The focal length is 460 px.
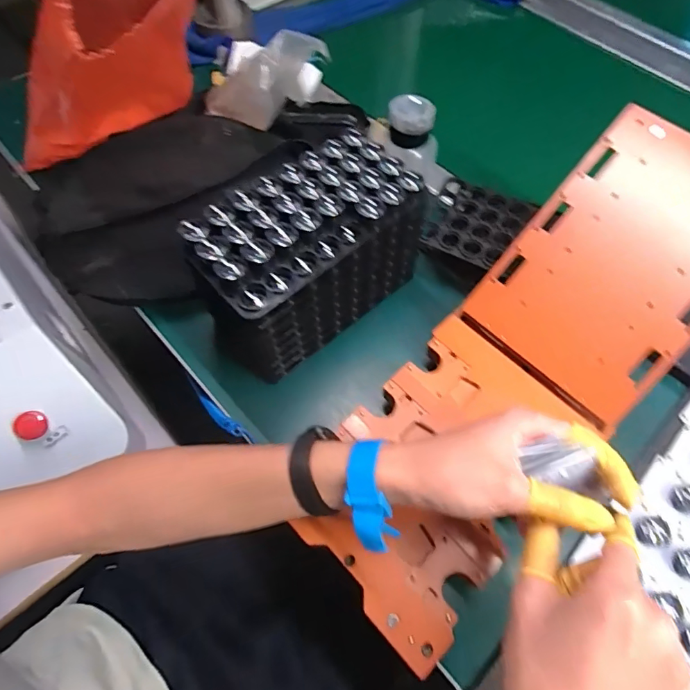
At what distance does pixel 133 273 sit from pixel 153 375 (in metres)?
0.486

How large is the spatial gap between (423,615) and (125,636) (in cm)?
33.1

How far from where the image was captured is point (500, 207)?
0.469m

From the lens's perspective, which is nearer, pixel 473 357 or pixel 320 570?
pixel 473 357

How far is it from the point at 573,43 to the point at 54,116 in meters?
0.788

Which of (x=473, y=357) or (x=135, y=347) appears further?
(x=135, y=347)

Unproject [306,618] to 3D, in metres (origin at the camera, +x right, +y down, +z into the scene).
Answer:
(-0.039, 0.296, 0.506)

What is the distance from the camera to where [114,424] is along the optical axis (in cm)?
54.5

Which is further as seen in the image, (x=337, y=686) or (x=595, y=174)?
(x=337, y=686)

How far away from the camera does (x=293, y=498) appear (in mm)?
316

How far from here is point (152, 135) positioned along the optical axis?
53.8 centimetres

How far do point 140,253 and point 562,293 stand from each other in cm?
41.7

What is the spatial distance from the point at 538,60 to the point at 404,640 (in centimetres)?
88.3

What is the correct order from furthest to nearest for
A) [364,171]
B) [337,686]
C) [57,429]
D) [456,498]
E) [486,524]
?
[57,429], [337,686], [364,171], [486,524], [456,498]

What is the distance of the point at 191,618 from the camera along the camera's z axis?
1.685ft

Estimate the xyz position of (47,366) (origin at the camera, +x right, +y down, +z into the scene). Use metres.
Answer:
(-0.315, 0.022, 0.513)

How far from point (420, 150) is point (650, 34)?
59.7 cm

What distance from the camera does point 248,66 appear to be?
0.504m

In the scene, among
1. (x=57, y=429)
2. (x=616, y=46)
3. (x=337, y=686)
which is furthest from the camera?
(x=616, y=46)

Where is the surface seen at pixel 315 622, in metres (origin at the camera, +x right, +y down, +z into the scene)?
(-0.029, 0.298, 0.502)

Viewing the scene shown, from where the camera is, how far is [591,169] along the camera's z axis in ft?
1.267

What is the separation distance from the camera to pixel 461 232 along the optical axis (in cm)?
46.0

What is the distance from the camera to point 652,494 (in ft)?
1.218
